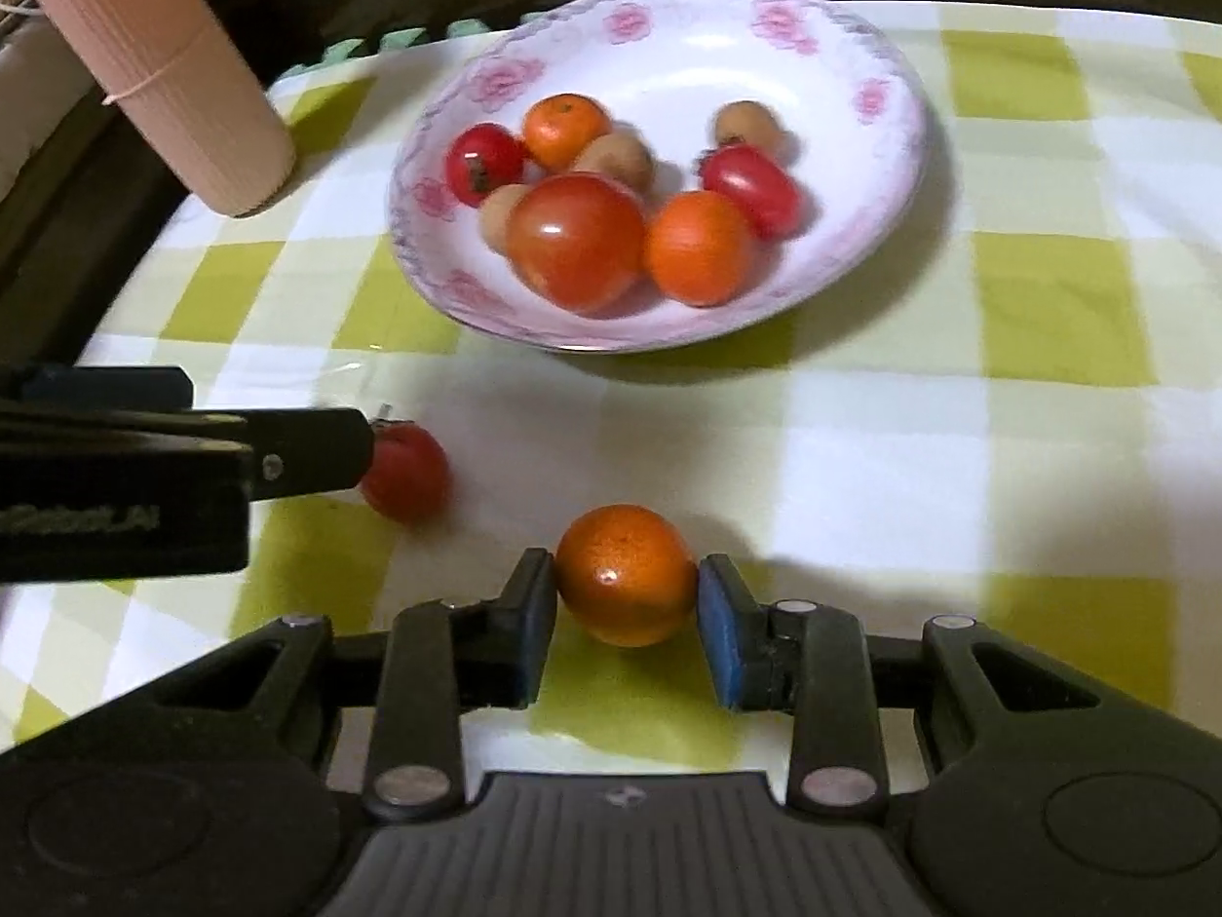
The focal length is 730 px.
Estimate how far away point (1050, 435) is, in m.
0.178
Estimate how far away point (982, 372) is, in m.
0.192
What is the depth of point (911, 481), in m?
0.184
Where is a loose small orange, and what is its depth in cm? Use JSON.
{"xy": [627, 573], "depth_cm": 13.6}
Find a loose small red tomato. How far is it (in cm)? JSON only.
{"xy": [406, 472], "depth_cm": 20.3}
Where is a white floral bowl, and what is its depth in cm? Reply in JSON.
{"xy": [901, 114], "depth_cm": 20.6}
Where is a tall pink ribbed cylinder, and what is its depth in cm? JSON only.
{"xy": [149, 43], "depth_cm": 22.6}
